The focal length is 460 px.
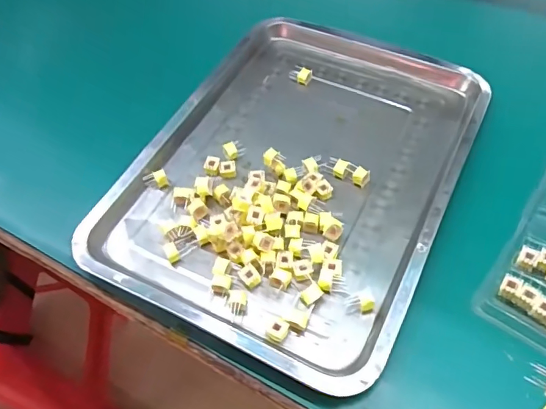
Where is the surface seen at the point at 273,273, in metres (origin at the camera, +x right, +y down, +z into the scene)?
(0.000, 0.059, 0.389)

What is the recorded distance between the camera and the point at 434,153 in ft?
1.537

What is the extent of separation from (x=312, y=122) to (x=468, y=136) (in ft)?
0.529

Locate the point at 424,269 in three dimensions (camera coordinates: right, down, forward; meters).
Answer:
(0.125, 0.054, 0.381)

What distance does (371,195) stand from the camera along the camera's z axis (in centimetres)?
44.4

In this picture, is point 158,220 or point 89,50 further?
point 89,50

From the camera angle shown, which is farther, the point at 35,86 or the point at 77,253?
the point at 35,86

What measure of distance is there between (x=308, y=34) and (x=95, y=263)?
35.9 cm

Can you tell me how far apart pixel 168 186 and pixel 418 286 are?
25.5 centimetres

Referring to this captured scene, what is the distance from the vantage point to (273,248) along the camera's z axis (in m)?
0.403

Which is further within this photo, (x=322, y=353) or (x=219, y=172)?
(x=219, y=172)

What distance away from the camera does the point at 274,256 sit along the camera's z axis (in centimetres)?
40.1

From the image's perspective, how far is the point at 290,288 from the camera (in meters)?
0.392

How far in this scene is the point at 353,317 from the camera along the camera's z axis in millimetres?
375

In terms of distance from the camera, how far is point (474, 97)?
0.493m

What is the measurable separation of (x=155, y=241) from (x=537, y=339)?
33.2 centimetres

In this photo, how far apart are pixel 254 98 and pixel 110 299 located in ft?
0.880

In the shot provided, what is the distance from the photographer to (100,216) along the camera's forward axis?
0.434m

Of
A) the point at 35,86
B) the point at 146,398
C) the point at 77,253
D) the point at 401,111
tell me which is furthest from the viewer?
the point at 146,398

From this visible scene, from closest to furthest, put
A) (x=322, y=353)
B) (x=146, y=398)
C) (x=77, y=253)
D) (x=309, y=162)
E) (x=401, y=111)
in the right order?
(x=322, y=353), (x=77, y=253), (x=309, y=162), (x=401, y=111), (x=146, y=398)

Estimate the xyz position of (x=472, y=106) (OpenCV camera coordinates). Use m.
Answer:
(0.213, -0.105, 0.492)

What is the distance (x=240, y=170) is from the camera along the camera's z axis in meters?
0.473

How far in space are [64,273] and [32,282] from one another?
0.419 metres
